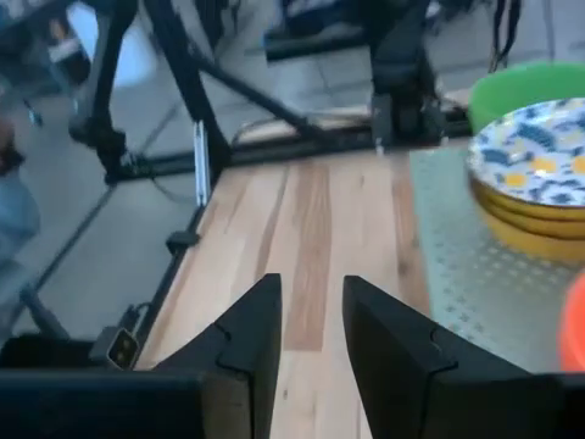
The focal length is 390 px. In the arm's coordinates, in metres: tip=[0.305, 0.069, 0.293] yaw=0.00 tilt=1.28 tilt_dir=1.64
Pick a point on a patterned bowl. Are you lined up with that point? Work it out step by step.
Patterned bowl: at (567, 154)
Spot straight below the gripper: below the image
Error right in the image ≈ 0.194 m
Error up in the image ≈ 0.195 m
Image right, in the arm's axes = (cos(yaw), sin(yaw)) = (cos(0.00), sin(0.00)) = (1.000, 0.000)
Image up, in the arm's axes = (-sin(yaw), cos(yaw)) = (0.000, 1.000)
Move = error right × image right + error up × image up = 0.194 × (1.000, 0.000) + 0.195 × (0.000, 1.000) = (0.194, 0.195) m
Goal = tip + move = (0.305, 0.069) + (0.194, 0.195) = (0.499, 0.264) m
Distance to move = √(0.194² + 0.195²) = 0.275 m
Lined up (within 0.02 m)? 0.275 ≥ 0.02, so no
